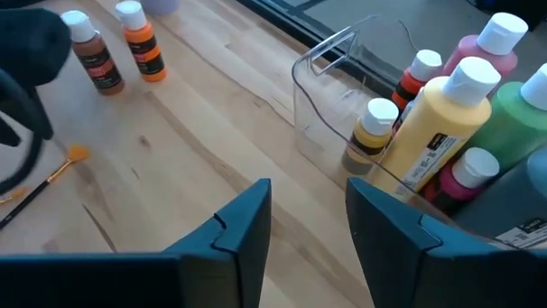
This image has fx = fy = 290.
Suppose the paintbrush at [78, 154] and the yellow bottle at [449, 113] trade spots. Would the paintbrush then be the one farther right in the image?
Yes.
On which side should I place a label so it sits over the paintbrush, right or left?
Left.
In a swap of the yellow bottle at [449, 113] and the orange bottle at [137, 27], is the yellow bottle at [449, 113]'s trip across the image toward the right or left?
Left.
